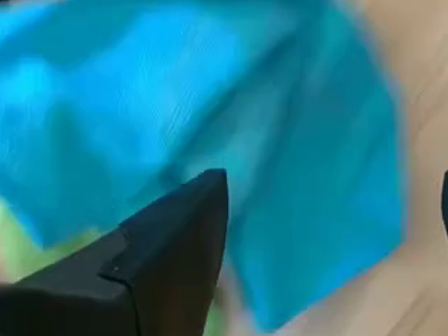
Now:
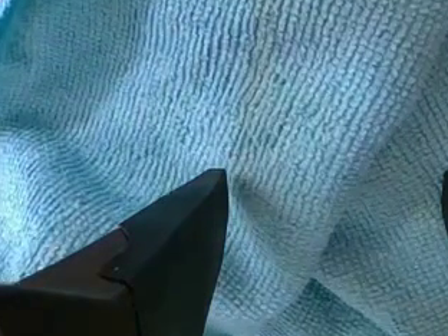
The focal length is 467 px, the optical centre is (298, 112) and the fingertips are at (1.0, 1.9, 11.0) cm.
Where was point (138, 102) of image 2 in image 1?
[114, 62]
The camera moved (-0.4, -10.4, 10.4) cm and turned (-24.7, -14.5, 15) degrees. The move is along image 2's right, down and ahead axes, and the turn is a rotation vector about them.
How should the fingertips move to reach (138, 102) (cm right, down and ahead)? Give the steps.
Same point in image 1: (114, 62)
Lens distortion: small
Corrected for the turn = (114, 62) rotated by (24.7, 14.5, -15) degrees = (192, -112)
Disparity in y = -112 - 102 = -214 px
Pixels from centre = -112 - 112 = -224 px
Depth = (focal length * move down - pixels from centre * move ahead) / disparity = (467 * (-10.4) - (-224) * 10.4) / (-214) = (-4856.8 - (-2329.6)) / (-214) = -2527.2 / (-214) = 11.8 cm
Right of the camera = (x - centre x) * depth / focal length = (138 - 298) * 11.8 / 467 = -4.0 cm
Down from the camera = (y - centre y) * depth / focal length = (102 - 112) * 11.8 / 467 = -0.3 cm
From the fingertips = (right, down, depth) - fingertips = (-4.0, -0.3, 11.8) - (1.0, 1.9, 11.0) = (-5.0, -2.2, 0.8) cm
Between the fingers? no
